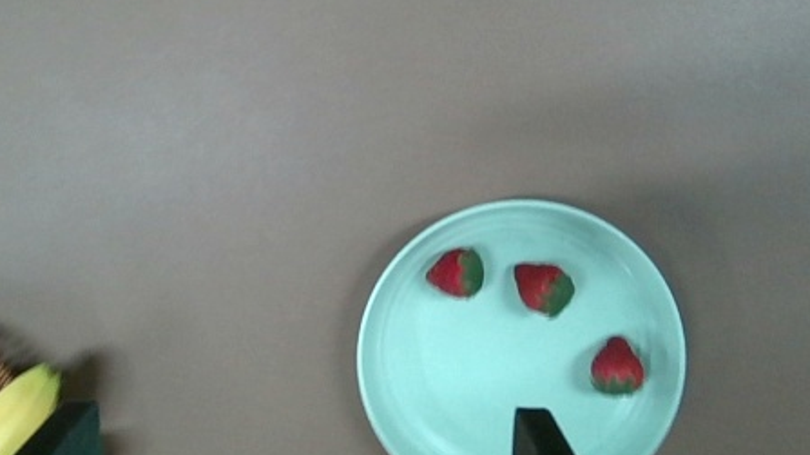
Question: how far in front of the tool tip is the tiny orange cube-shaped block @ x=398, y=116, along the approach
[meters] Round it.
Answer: Can't see any tiny orange cube-shaped block

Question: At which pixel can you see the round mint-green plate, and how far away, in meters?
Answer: x=412, y=365, 0.45 m

